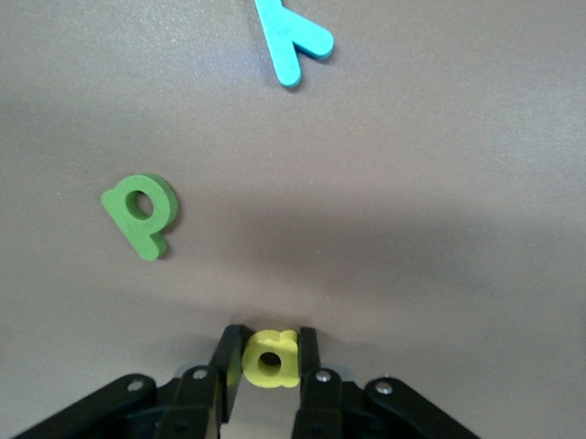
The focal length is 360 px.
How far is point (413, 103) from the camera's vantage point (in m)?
0.133

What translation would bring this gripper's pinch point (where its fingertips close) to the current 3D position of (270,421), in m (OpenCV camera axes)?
(-0.001, 0.036, 0.004)

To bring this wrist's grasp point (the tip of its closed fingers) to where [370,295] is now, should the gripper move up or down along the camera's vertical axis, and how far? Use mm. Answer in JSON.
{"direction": "up", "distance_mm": 28}

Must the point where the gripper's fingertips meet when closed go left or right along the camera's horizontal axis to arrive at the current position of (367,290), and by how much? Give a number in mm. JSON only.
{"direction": "right", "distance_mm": 42}

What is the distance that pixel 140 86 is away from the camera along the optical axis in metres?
0.134

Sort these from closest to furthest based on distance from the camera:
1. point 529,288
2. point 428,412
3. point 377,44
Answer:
point 428,412 → point 377,44 → point 529,288

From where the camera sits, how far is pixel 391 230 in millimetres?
145

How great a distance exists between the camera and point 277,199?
0.143 metres

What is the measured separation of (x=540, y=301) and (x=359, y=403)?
97 millimetres

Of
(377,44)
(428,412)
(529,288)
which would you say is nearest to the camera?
(428,412)

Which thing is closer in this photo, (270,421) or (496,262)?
(496,262)

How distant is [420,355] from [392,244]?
54mm

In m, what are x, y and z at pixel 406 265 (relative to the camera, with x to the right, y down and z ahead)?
(0.047, 0.019, 0.148)

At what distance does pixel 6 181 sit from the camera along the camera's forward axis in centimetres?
14.4

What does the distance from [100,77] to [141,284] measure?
0.085 m

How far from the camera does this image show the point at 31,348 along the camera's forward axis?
0.162 meters

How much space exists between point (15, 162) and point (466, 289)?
0.194 metres

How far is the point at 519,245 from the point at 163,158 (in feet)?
0.489

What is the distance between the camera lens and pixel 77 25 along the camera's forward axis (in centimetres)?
12.9

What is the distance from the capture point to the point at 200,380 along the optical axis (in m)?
0.115

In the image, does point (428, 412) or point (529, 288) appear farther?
point (529, 288)

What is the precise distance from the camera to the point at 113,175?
5.60 inches

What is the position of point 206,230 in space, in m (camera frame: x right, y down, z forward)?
(-0.037, 0.004, 0.147)

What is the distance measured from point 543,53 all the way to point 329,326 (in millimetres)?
134

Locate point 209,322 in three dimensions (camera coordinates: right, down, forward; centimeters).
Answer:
(-3.8, 4.5, 15.6)

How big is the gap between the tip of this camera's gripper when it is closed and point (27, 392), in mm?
119
